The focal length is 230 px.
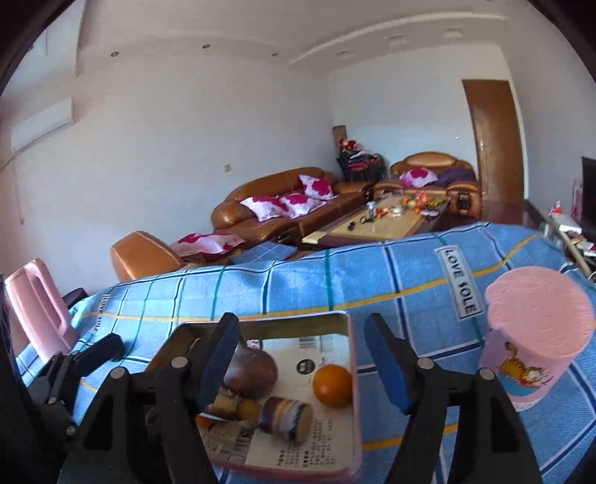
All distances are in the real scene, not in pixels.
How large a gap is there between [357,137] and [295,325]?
4.38 metres

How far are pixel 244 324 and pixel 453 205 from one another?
2964 mm

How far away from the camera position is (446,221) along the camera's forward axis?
1.63m

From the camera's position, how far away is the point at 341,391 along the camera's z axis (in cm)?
15.1

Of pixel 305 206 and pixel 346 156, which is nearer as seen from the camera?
pixel 305 206

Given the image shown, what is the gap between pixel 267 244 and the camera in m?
1.62

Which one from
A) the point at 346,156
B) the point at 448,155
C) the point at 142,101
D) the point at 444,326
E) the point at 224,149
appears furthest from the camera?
the point at 346,156

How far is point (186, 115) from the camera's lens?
2.04m

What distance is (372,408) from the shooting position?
0.496ft

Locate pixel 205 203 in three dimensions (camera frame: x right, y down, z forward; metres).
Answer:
(-1.087, -0.606, 2.403)

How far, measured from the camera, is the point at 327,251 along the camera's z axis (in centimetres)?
31.6

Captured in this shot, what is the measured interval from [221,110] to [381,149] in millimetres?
2772

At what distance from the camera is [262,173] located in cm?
292.7

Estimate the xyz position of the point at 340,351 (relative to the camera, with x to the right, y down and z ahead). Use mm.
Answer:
(41, 96, 216)

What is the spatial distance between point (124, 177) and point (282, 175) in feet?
6.46

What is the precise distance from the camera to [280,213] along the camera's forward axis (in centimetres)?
224.3

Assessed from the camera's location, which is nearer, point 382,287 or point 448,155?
point 382,287
